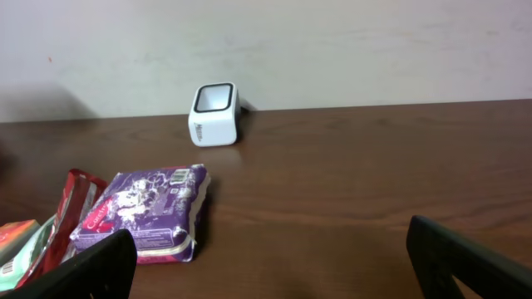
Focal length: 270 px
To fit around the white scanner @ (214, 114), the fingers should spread 9 cm.
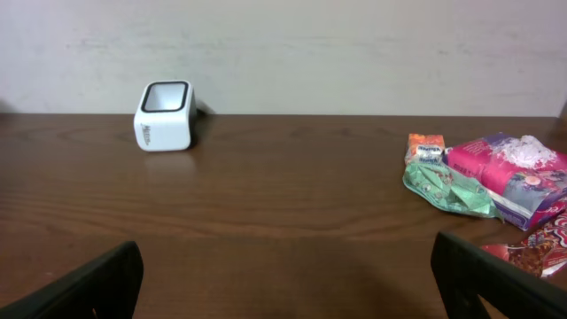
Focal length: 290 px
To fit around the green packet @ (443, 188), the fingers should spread 5 cm.
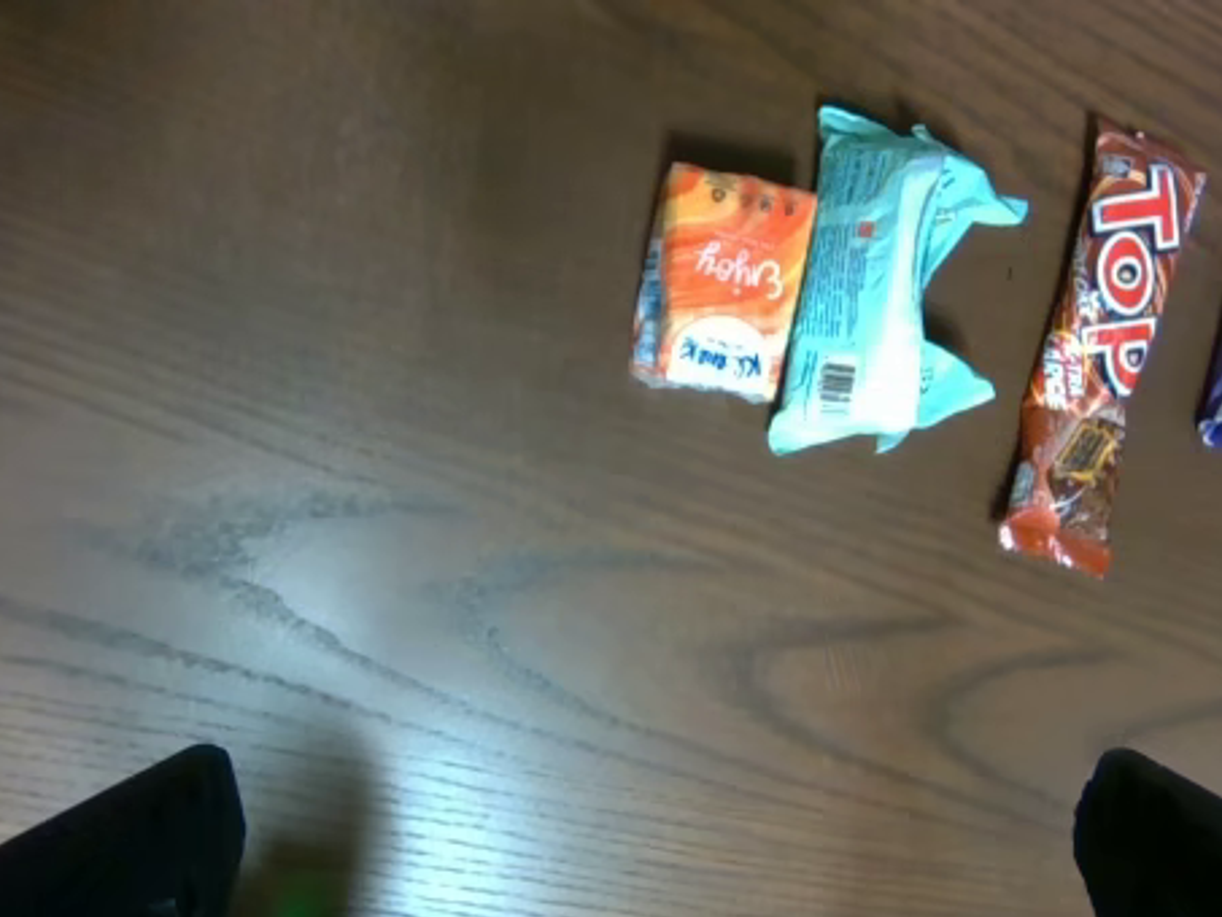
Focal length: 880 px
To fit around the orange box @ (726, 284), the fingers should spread 5 cm.
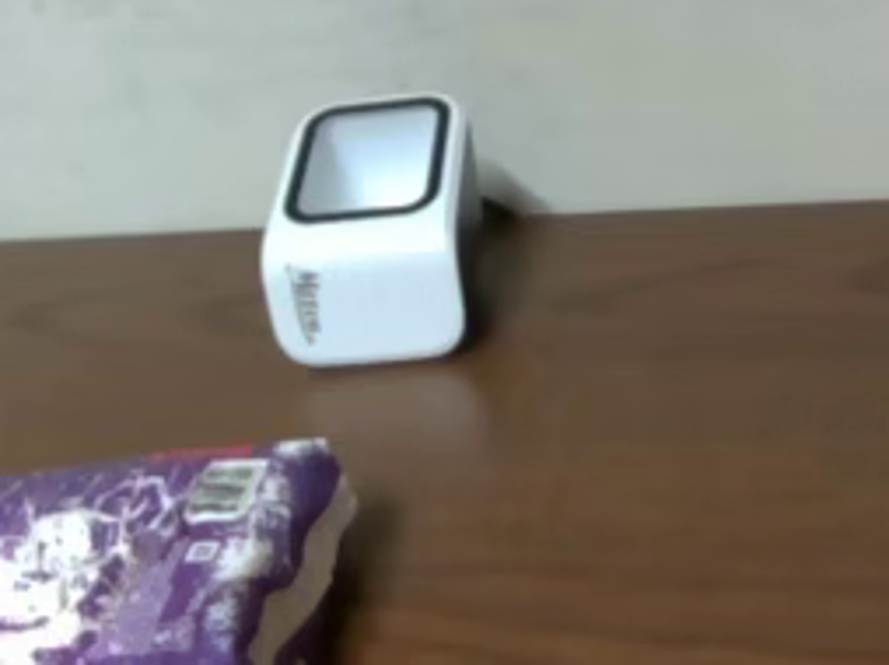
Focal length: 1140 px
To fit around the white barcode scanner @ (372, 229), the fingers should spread 9 cm.
